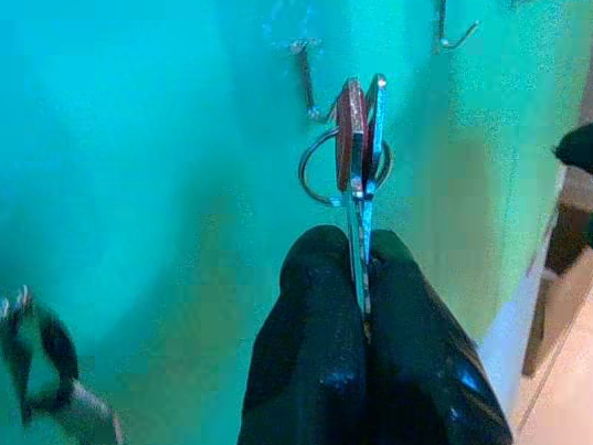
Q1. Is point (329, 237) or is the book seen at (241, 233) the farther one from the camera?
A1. Can't see any book.

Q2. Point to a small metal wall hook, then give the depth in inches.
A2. (304, 76), 5.2 inches

